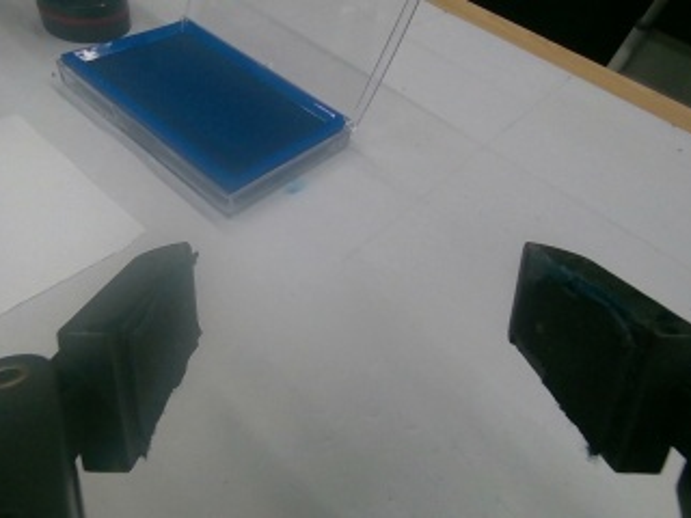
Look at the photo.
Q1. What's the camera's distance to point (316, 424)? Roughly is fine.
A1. Approximately 16 centimeters.

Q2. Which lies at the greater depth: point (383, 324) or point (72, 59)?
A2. Point (72, 59).

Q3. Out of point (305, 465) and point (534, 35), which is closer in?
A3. Point (305, 465).

